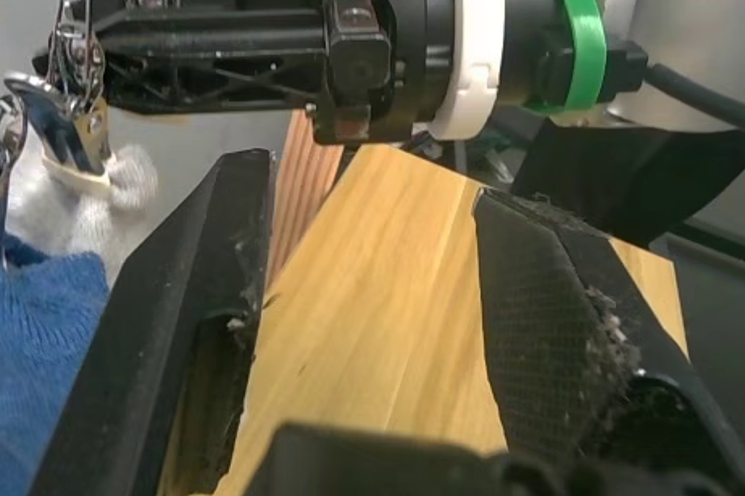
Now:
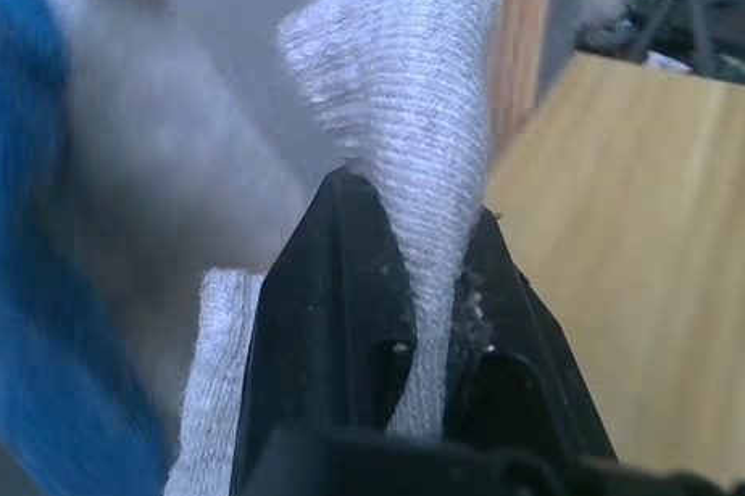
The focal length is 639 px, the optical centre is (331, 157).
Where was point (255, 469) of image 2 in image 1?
on the gripper
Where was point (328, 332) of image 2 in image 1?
on the gripper
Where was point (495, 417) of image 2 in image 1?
on the gripper
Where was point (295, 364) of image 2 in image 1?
on the gripper
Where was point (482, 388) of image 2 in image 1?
on the gripper
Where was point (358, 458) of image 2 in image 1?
on the gripper
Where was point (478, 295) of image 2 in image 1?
on the gripper
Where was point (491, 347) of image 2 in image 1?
on the gripper
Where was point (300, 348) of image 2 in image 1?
on the gripper
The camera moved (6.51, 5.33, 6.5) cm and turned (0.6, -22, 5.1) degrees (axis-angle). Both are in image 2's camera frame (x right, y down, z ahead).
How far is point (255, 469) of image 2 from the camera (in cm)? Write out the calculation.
Same point in image 1: it moves with the camera, so can't triangulate
Depth ≈ 5.8 cm
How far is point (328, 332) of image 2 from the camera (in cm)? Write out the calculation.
Same point in image 1: it moves with the camera, so can't triangulate
Depth ≈ 6.1 cm
